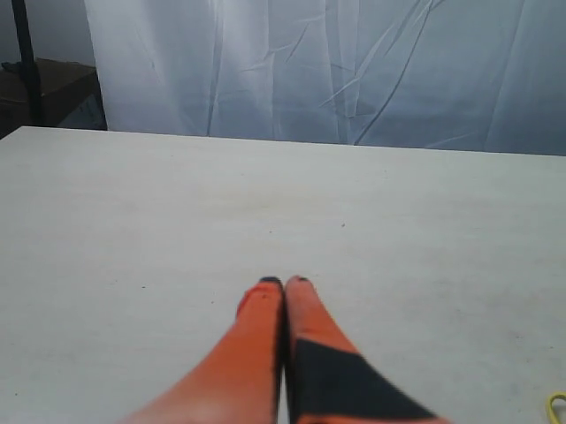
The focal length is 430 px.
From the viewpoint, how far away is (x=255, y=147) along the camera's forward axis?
67.0cm

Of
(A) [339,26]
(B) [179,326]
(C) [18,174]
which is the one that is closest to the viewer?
(B) [179,326]

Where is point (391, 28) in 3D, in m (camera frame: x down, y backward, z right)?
(-0.275, -0.735, 0.184)

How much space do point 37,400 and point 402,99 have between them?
70.0 cm

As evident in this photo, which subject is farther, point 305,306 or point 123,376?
point 123,376

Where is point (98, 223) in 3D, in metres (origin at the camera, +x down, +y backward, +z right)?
(0.033, -0.472, -0.197)

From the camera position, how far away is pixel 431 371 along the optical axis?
324 mm

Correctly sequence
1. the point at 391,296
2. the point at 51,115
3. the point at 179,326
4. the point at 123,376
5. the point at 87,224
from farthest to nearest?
the point at 51,115
the point at 87,224
the point at 391,296
the point at 179,326
the point at 123,376

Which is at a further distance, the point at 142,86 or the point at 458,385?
the point at 142,86

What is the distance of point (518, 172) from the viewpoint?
633mm

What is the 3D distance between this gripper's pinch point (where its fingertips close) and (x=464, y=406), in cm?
24.7

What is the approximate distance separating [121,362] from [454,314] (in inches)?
10.64

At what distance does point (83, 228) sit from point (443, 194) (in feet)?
1.416

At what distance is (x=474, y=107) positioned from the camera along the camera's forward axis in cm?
79.4

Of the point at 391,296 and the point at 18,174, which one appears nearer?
the point at 391,296

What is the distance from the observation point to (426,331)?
358 millimetres

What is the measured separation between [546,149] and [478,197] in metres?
0.369

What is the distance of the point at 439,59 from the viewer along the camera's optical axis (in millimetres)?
757

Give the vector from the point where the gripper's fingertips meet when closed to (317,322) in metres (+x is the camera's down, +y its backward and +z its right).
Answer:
(-0.005, 0.029, 0.006)

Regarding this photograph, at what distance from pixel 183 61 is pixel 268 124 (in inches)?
7.31

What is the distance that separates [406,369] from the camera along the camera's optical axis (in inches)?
12.77

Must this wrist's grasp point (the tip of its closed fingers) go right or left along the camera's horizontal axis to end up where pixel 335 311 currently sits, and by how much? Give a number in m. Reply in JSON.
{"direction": "right", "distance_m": 0.044}

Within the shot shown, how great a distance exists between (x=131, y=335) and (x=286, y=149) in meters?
0.390

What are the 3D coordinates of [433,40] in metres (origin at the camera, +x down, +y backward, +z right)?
(-0.258, -0.742, 0.257)

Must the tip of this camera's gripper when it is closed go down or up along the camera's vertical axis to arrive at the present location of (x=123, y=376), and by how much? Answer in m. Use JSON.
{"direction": "down", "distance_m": 0.098}

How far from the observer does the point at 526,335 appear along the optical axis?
1.179 feet

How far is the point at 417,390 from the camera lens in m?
0.310
